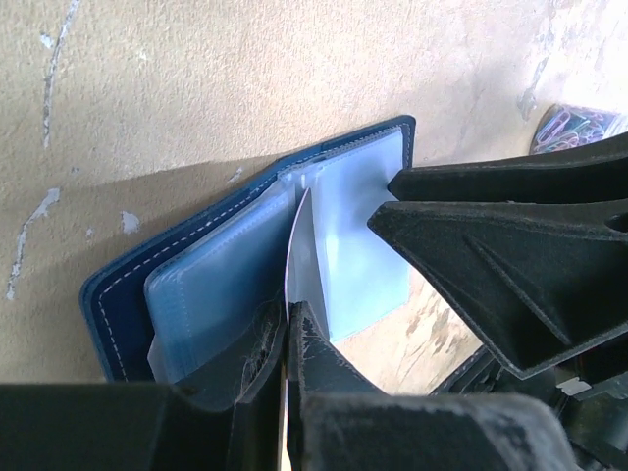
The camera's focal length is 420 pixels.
The depth of pixel <371, 57> is 16.3 centimeters.
Pixel <313, 407> lies at a distance from pixel <57, 44> of about 9.9 centimeters.
A string stretched from pixel <601, 120> to pixel <592, 307> would measure 22.3 centimeters.
